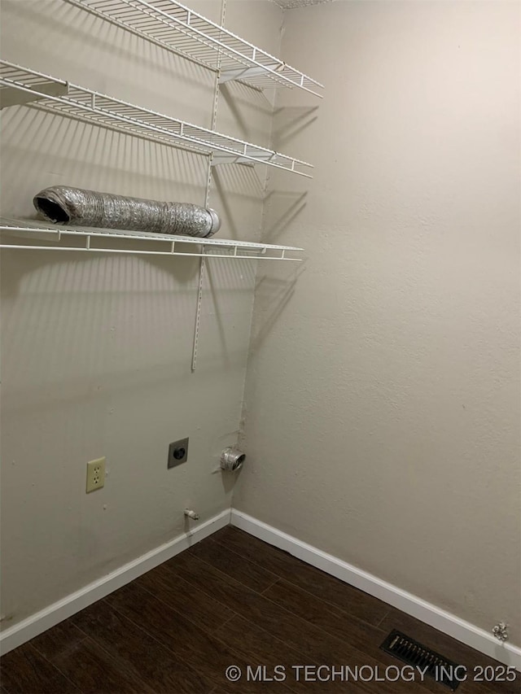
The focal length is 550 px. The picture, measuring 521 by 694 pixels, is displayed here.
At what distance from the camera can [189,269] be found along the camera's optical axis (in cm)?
187

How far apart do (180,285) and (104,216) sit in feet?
1.59

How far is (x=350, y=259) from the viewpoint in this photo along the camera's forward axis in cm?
192

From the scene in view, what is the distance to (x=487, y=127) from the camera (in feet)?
5.34

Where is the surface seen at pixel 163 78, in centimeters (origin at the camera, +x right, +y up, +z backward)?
(-29, 80, -162)

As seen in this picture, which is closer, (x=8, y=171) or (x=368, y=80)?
(x=8, y=171)

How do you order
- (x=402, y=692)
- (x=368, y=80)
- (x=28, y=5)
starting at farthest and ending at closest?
1. (x=368, y=80)
2. (x=402, y=692)
3. (x=28, y=5)

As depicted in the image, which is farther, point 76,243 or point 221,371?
point 221,371

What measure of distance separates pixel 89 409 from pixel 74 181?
2.13 feet

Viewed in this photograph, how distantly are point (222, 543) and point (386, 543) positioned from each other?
2.11ft

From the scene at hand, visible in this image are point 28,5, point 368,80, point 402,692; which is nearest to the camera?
point 28,5

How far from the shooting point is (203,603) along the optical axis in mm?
1802

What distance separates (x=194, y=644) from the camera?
5.32ft

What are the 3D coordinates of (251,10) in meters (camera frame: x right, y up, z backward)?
(-0.03, 1.15, -1.87)

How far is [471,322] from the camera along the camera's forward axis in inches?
66.5

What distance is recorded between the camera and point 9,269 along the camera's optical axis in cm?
134

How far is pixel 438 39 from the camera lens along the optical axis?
1.68m

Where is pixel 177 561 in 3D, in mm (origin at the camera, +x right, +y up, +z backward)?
(-305, -792, -2012)

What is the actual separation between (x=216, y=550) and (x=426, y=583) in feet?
2.55

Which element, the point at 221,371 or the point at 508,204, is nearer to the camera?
the point at 508,204

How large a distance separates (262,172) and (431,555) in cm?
151

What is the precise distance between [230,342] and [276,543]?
82 centimetres

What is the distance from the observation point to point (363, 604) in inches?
74.6
